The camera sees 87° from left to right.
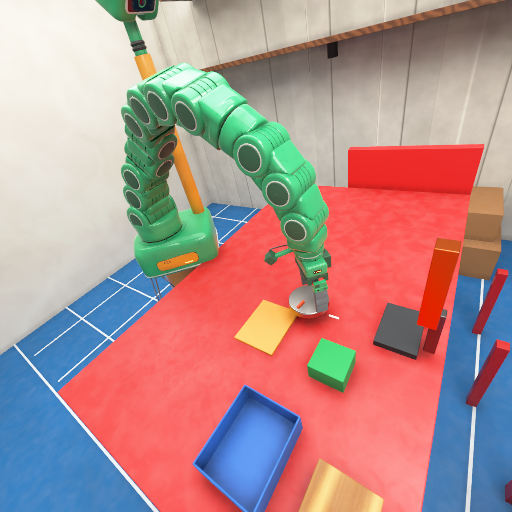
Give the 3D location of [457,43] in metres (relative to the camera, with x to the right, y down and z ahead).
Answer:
(1.084, -1.143, 1.451)

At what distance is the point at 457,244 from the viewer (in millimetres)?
404

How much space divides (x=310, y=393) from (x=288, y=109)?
2172mm

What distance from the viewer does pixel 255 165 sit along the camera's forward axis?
1.602ft

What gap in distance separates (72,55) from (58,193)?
0.998 metres

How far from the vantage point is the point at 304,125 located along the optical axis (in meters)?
2.172

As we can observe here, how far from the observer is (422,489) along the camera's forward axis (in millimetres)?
426

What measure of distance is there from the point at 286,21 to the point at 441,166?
154.6 cm

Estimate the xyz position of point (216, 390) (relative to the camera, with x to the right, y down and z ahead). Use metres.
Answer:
(-0.091, 0.312, 0.625)

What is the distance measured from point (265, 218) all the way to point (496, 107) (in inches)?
58.63

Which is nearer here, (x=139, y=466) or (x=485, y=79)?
(x=139, y=466)

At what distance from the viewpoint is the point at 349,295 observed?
30.37 inches

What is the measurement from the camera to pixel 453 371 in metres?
1.259

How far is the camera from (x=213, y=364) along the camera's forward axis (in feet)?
2.235

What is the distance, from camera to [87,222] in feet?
7.422

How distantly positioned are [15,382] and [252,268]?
1878 mm

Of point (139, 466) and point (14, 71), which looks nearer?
point (139, 466)

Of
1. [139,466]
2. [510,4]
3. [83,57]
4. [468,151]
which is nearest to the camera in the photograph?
[139,466]

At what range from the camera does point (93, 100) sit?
2.121 m

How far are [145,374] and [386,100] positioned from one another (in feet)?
6.751

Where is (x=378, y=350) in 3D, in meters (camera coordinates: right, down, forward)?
(0.283, 0.218, 0.623)

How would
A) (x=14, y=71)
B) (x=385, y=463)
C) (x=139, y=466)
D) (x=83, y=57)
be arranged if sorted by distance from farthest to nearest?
(x=83, y=57) > (x=14, y=71) > (x=139, y=466) > (x=385, y=463)

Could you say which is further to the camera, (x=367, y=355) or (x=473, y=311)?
(x=473, y=311)
